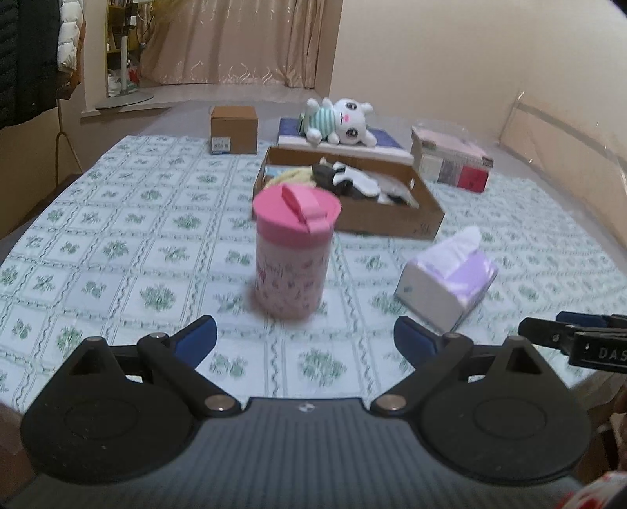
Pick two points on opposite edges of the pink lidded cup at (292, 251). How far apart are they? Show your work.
Physical size ≈ 7.9 cm
Edges: (256, 243), (328, 259)
Size in pixels = sqrt((328 - 256)^2 + (259 - 243)^2) = 74 px
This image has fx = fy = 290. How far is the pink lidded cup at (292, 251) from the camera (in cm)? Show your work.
Depth = focal length * physical size / size in pixels = 290 * 7.9 / 74 = 31.0 cm
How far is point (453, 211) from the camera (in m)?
0.617
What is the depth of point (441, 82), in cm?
135.1
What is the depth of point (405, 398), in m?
0.061
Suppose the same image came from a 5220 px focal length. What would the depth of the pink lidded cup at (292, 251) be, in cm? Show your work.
Depth = focal length * physical size / size in pixels = 5220 * 7.9 / 74 = 557.3 cm
